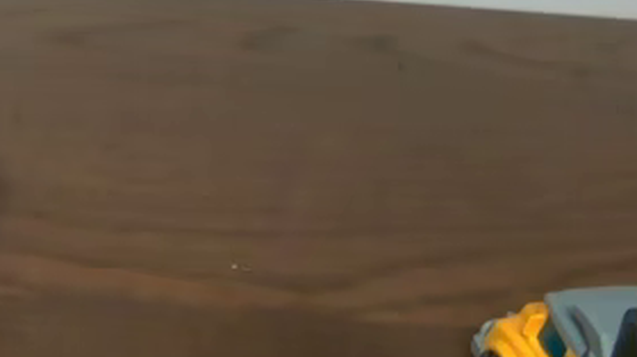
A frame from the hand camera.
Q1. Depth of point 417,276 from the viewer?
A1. approximately 14.1 in

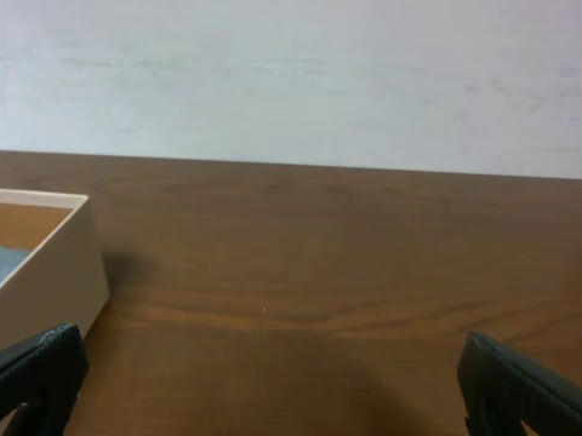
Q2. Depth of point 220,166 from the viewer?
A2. approximately 22.9 in

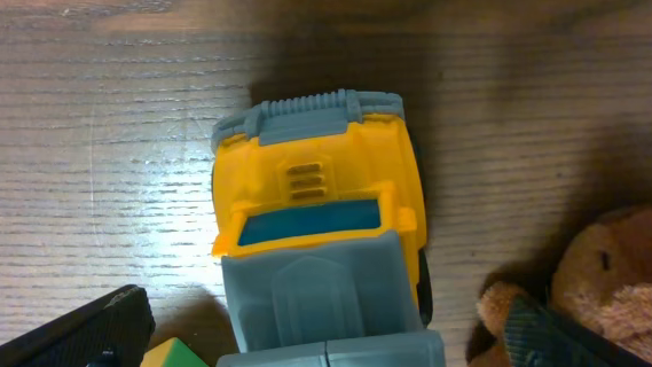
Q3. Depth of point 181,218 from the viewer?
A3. approximately 5.7 in

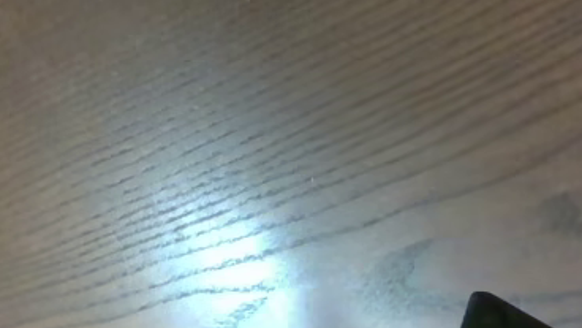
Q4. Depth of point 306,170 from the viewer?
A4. approximately 8.7 in

